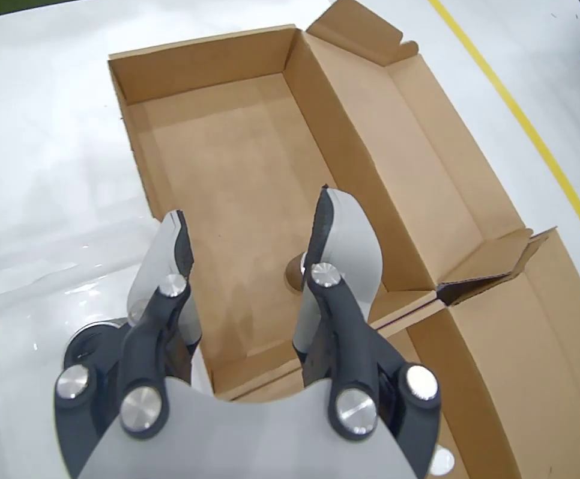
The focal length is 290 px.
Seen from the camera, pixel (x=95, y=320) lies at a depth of 254 mm.
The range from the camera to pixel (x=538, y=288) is 398 mm.
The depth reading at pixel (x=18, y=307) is 237 mm.
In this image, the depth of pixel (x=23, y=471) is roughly 215 mm.
